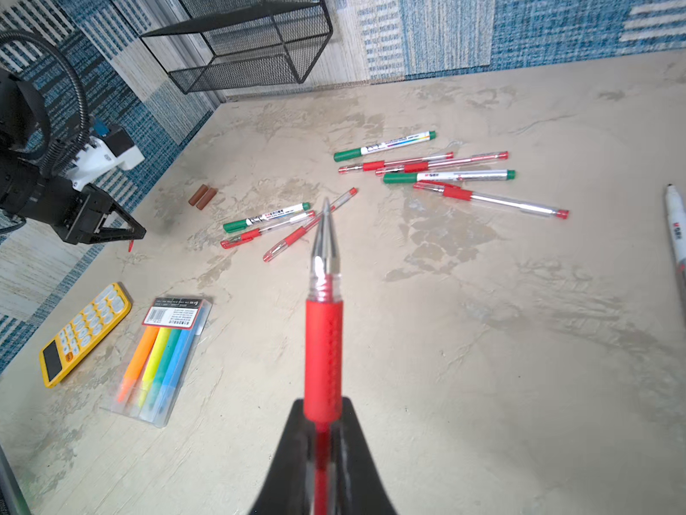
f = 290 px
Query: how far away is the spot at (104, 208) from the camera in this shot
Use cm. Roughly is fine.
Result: 34 centimetres
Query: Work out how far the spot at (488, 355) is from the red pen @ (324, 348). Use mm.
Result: 221 millimetres
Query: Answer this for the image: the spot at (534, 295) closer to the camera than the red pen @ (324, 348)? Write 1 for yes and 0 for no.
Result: 0
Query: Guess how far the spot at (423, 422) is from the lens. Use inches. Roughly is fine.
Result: 9 inches
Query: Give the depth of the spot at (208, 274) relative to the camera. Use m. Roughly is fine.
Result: 0.40 metres
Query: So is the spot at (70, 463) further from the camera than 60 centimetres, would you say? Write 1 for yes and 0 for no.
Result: 0
